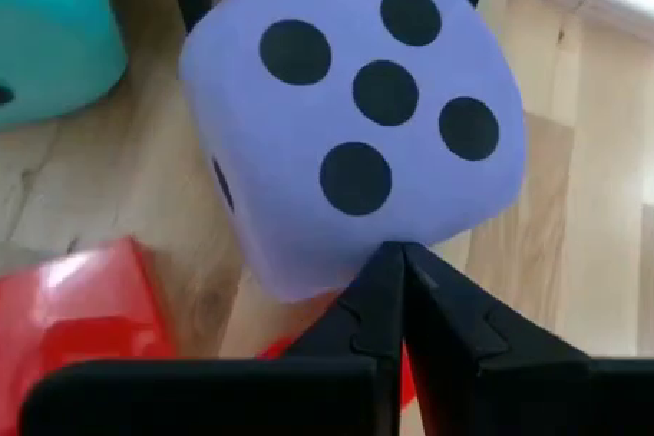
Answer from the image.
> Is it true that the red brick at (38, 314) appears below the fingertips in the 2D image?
yes
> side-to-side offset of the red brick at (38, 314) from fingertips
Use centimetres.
left: 9.7
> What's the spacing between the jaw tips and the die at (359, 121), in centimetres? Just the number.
3.5
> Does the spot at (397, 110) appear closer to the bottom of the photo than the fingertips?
no
